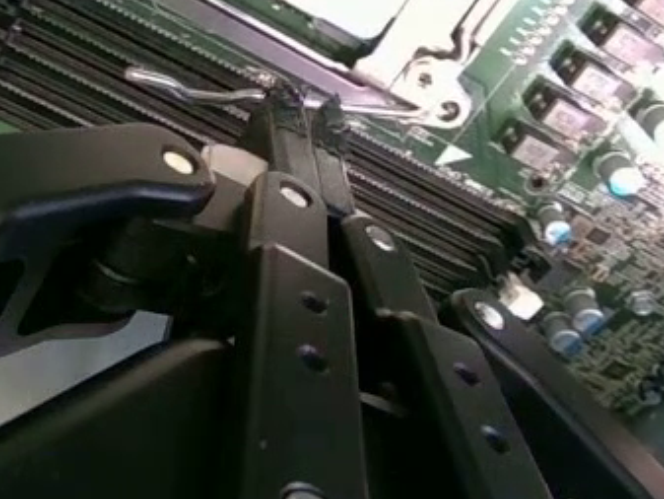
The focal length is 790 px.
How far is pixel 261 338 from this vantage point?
0.270 feet

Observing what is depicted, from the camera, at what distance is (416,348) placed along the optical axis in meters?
0.098

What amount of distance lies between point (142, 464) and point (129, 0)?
0.406 ft

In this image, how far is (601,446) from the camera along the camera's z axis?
0.341ft

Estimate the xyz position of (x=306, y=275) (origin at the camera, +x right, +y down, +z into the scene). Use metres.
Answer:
(-0.003, 0.003, 0.098)

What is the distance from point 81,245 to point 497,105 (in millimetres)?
118

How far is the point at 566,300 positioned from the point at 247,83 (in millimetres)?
109

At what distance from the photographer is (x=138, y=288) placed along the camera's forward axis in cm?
10.6

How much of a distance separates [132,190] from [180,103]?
8.4cm

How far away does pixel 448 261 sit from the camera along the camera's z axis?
21.1 cm

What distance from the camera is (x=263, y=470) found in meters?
0.067

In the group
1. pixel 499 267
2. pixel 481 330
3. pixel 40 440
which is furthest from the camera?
pixel 499 267

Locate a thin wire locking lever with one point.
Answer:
(180, 85)

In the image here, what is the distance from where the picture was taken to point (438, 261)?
0.691ft

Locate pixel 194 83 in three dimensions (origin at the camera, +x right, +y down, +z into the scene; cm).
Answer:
(-3.2, -3.8, 17.6)

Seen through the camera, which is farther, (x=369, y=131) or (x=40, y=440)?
(x=369, y=131)

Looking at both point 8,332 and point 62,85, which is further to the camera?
point 62,85

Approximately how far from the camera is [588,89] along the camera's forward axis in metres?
0.180
